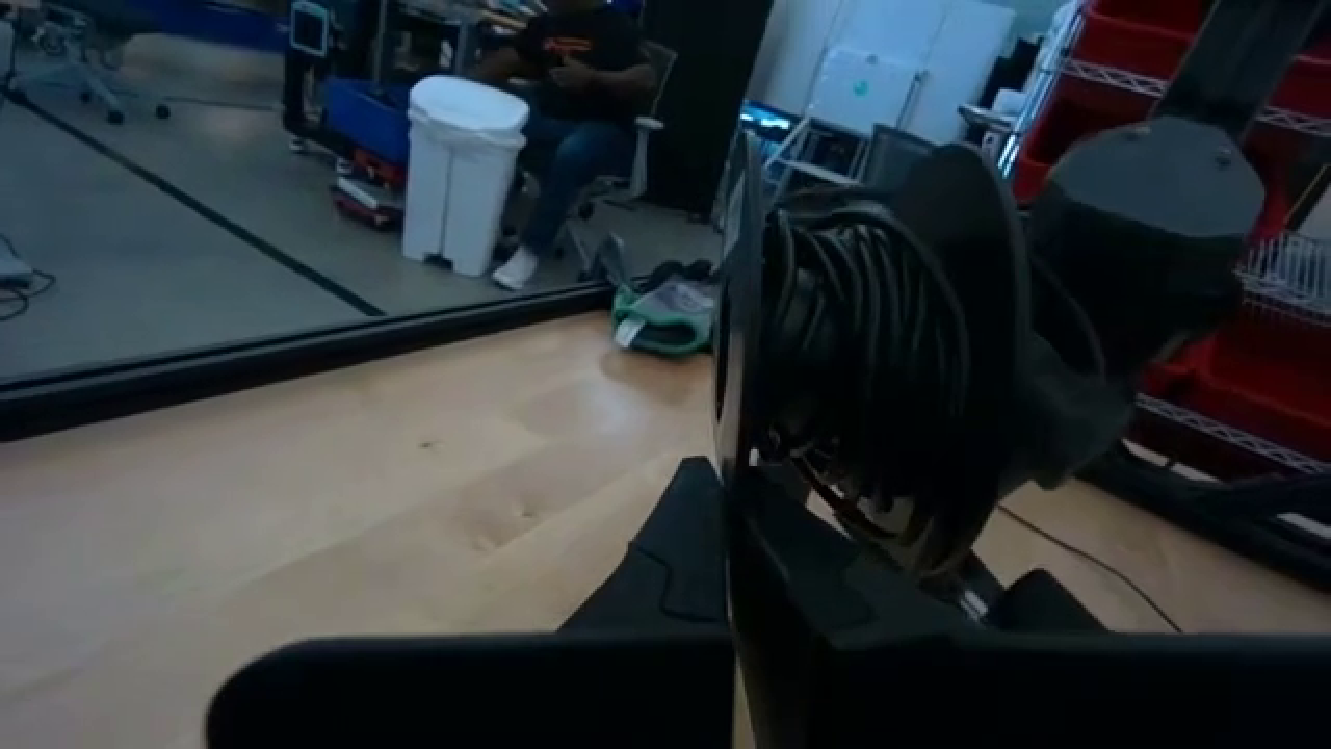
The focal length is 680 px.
the white bin seen at [468, 117] width estimate (meters): 0.39
object length the white bin seen at [468, 117] (meters): 0.71
the white bin seen at [468, 117] camera depth (meters): 2.51
